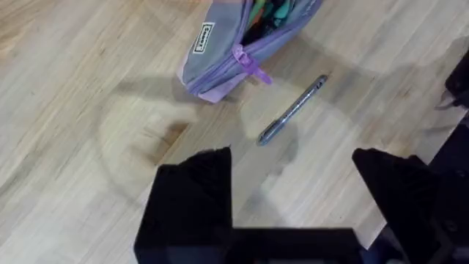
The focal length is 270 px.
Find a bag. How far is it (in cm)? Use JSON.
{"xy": [222, 61], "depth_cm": 29.1}
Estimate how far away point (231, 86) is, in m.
0.360
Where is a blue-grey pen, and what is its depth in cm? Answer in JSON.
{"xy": [277, 125], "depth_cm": 39.2}
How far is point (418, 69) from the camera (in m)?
0.437
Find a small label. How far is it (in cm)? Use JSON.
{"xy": [207, 25], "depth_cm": 32.1}
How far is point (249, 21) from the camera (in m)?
0.332
